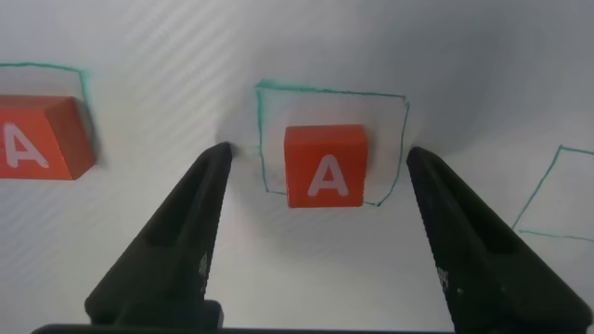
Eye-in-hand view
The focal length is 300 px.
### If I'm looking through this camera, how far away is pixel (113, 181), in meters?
~0.133 m

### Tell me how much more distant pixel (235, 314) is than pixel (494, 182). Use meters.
~0.049 m

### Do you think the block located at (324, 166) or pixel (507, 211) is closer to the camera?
the block located at (324, 166)

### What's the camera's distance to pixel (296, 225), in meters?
~0.144 m

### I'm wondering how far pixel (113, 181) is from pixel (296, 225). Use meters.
~0.085 m

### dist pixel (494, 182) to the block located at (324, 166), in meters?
~0.078 m

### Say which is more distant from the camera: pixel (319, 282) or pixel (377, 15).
pixel (319, 282)

